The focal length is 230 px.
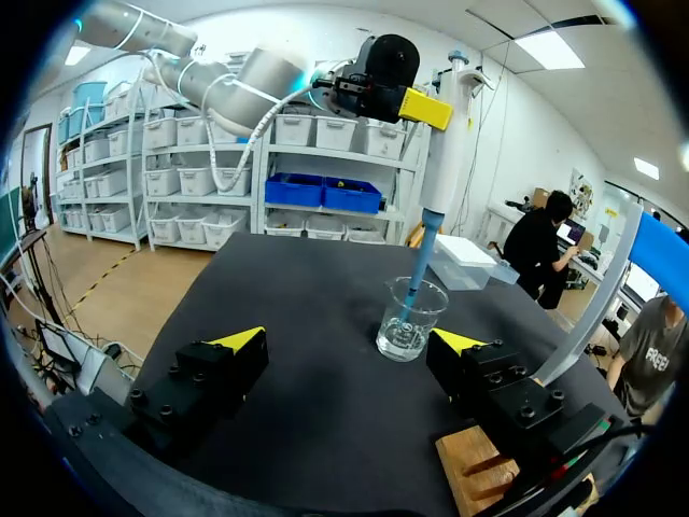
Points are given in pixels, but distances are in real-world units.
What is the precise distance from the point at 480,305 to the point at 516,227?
138.8 cm

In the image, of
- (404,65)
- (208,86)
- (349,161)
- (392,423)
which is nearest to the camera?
(392,423)

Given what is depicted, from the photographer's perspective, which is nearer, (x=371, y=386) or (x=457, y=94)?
(x=457, y=94)

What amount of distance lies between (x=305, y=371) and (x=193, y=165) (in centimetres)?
243.0

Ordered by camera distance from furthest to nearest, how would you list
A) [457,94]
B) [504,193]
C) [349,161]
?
[504,193] → [349,161] → [457,94]

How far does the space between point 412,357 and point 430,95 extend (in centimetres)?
180.9

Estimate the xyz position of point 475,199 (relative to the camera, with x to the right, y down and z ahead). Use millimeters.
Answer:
(1450, -604, 2275)

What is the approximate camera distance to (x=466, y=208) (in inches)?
90.86

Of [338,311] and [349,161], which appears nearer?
[338,311]

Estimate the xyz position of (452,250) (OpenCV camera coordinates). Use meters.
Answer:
(0.200, -0.004, 0.407)

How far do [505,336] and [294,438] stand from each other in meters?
0.328

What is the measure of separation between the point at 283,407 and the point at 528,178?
341.9 cm

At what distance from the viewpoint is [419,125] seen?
1.642 metres

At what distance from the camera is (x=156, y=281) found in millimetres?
1267

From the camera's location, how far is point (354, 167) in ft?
6.733

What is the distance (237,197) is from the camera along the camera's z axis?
156.8cm

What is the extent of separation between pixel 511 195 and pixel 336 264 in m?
2.931

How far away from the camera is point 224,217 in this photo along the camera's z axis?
1.720 metres

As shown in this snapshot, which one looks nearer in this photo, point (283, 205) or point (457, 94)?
point (457, 94)

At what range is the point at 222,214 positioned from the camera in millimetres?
1750

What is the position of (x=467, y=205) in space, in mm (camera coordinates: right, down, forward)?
(1349, -536, 2294)

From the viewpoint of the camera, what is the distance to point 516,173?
2.195 meters

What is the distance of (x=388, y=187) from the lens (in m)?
2.164
